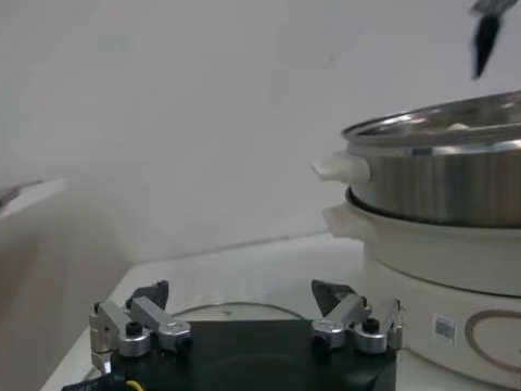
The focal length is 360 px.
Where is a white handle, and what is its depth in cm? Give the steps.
Location: (343, 166)
Edge pixels: (313, 167), (368, 167)
Apparent span = 368 - 313 = 55 px
Real span: about 5.6 cm
Distance from the camera = focal length * real span / apparent span = 360 * 5.6 / 55 = 36.7 cm
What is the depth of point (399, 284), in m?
0.33
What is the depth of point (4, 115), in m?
0.72
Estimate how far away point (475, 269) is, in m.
0.27
